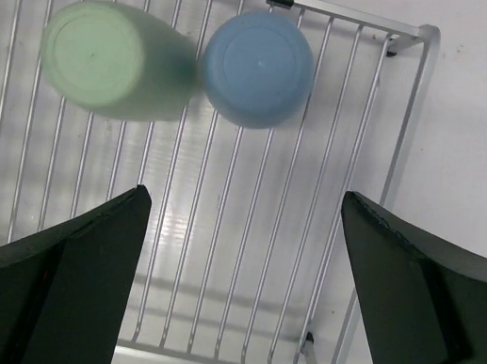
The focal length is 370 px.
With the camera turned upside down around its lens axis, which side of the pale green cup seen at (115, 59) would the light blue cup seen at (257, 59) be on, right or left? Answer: left
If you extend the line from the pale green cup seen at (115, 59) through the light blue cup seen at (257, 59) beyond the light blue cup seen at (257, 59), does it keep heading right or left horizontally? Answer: right
